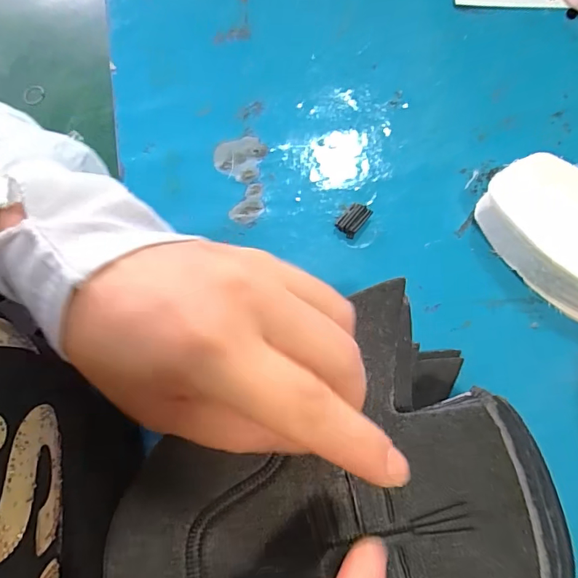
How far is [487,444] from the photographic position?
0.20 m

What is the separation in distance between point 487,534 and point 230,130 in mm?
278

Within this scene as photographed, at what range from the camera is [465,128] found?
0.31 meters

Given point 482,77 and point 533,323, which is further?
point 482,77

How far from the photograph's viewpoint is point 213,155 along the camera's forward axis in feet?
1.03

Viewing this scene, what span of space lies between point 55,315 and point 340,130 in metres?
0.22

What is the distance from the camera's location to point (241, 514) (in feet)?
0.64

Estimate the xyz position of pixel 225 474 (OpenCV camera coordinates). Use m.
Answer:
(-0.028, 0.082, 0.201)

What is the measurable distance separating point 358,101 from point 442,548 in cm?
26.9

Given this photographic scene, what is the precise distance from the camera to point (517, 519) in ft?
0.65

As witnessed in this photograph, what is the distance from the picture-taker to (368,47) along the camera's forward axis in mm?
327

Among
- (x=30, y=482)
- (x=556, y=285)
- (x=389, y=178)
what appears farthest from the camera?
(x=389, y=178)

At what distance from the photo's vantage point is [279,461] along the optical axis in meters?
0.20

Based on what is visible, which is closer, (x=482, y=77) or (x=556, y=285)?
(x=556, y=285)

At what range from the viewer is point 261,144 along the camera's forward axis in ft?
1.03

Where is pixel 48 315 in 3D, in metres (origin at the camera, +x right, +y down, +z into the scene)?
(-0.088, 0.010, 0.166)

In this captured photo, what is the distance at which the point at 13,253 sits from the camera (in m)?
0.18

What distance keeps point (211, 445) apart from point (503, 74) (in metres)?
0.31

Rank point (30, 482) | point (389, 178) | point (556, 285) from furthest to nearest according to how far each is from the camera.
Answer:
point (389, 178) → point (556, 285) → point (30, 482)

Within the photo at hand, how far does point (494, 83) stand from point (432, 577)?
1.002ft

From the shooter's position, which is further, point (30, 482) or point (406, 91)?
point (406, 91)

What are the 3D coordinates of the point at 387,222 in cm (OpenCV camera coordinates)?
(6.5, -4.4, 29.8)

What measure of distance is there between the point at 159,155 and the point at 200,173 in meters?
0.03
